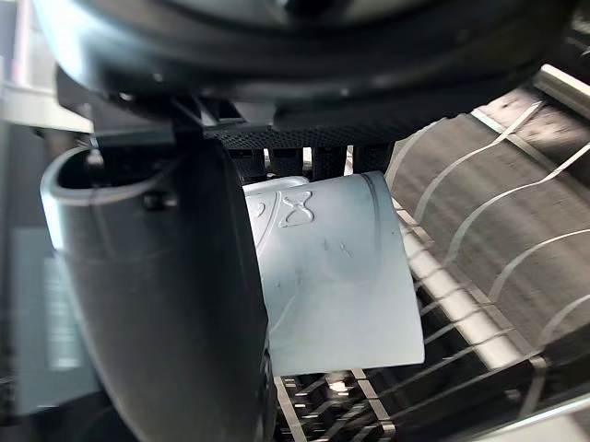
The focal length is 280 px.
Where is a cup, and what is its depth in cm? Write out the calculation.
Location: (332, 277)
Endpoints: (321, 180), (350, 369)
Apparent size = sqrt((350 - 321)^2 + (369 - 180)^2) = 191 px
Real size ≈ 6.5 cm
Distance = focal length * real size / apparent size = 280 * 6.5 / 191 = 9.5 cm
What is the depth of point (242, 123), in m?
0.062
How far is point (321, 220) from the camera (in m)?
0.099
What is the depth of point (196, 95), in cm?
5.0
